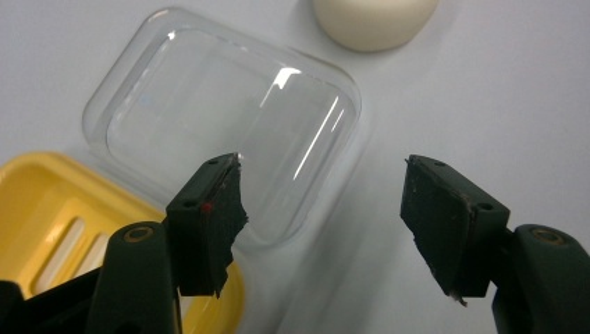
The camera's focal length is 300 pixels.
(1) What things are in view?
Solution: Clear plastic container, yellow slotted dish, rounded off-white object, black gripper jaws
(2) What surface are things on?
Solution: They are on a plain, pale surface.
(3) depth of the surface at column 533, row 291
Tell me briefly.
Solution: Maybe 0.054 m.
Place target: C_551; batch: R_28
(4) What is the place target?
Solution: The place target is C_551.
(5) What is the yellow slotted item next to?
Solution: The yellow slotted item is next to a clear plastic container.
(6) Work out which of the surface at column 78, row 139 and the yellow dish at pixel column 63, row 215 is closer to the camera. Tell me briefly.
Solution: The yellow dish at pixel column 63, row 215 is in front.
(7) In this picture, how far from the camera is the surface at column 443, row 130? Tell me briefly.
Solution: Maybe 0.154 m.
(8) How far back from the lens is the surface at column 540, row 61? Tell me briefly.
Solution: About 0.156 m.
